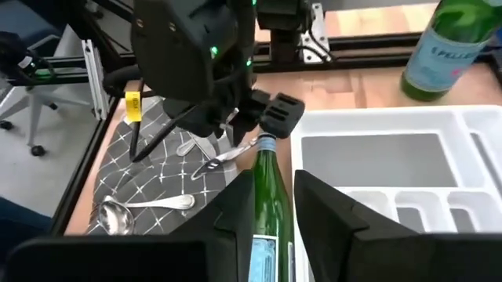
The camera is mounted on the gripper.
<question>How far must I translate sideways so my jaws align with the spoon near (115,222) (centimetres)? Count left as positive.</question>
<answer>19.3</answer>
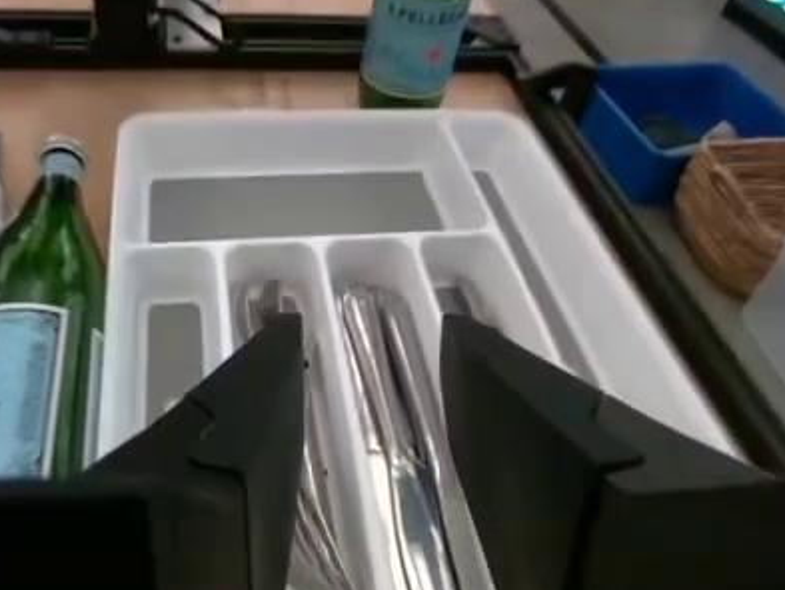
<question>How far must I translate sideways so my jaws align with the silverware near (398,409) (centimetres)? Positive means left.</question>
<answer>-3.6</answer>
